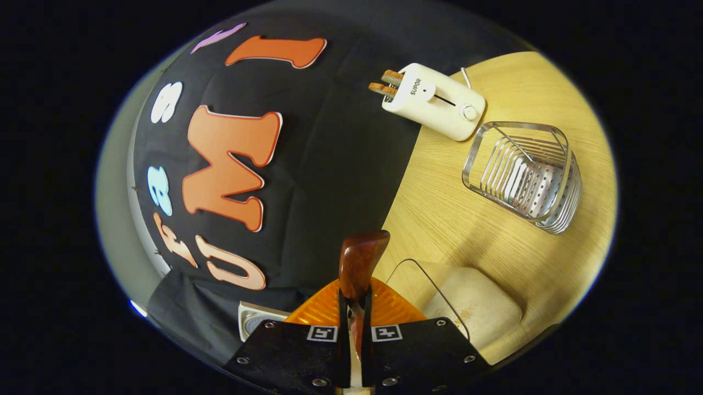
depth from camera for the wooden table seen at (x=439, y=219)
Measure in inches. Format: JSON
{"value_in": 12.3}
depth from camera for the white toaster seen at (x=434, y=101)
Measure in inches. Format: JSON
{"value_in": 8.0}
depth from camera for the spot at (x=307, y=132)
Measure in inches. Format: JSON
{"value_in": 14.5}
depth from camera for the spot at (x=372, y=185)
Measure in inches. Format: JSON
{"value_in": 18.6}
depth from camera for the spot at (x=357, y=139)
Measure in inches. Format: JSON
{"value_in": 16.0}
